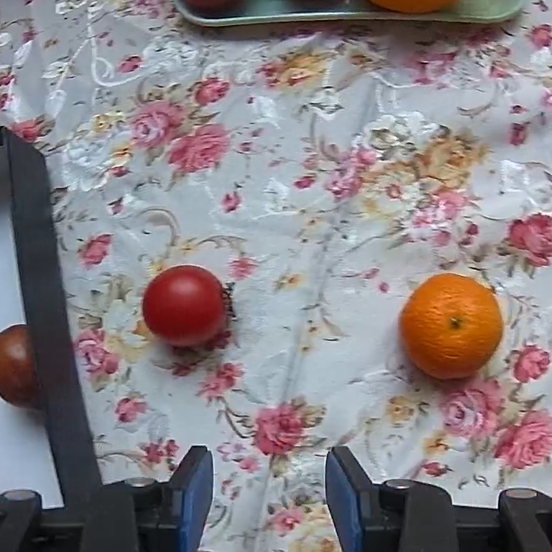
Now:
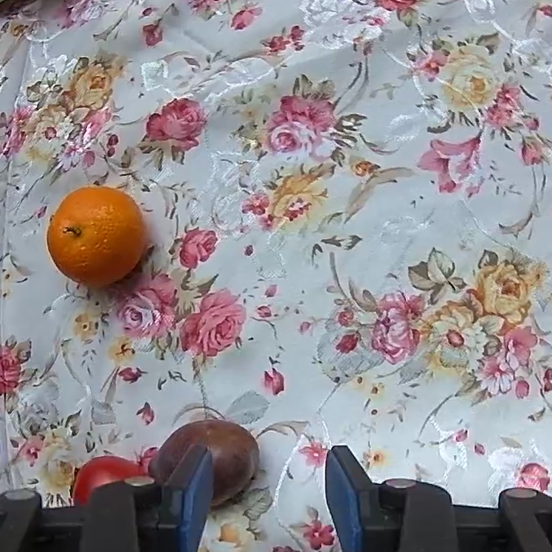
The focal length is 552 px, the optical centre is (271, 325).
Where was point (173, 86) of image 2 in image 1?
[535, 198]
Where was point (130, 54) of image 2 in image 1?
[493, 145]
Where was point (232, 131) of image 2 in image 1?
out of view
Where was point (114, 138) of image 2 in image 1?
[474, 228]
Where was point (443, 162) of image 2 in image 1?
out of view
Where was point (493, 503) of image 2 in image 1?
out of view
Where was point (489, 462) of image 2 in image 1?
out of view
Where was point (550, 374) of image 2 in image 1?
out of view
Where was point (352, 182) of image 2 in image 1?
out of view
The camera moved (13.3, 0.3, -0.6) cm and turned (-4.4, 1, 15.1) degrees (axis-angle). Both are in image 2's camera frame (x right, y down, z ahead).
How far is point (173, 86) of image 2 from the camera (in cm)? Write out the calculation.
In image 1: (535, 198)
Lens distortion: too large to triangulate
Depth by eye ≈ 21.8 cm
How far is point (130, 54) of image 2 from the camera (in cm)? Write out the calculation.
In image 1: (493, 145)
Lens distortion: too large to triangulate
Depth by eye ≈ 22.4 cm
